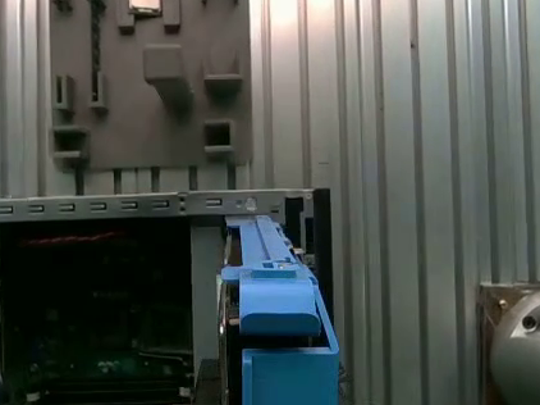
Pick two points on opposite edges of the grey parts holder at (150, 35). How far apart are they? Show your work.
Real size ≈ 20.7 cm
Opposite edges: (51, 65), (250, 59)
Apparent size = √((250 - 51)² + (65 - 59)²) = 199 px
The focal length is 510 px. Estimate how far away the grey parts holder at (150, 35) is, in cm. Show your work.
Depth = focal length × real size / apparent size = 510 × 20.7 / 199 = 53.1 cm
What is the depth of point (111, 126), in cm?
52.7
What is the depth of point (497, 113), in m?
0.543
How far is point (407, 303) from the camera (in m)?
0.535
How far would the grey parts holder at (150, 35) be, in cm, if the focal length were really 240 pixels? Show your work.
Depth = focal length × real size / apparent size = 240 × 20.7 / 199 = 25.0 cm
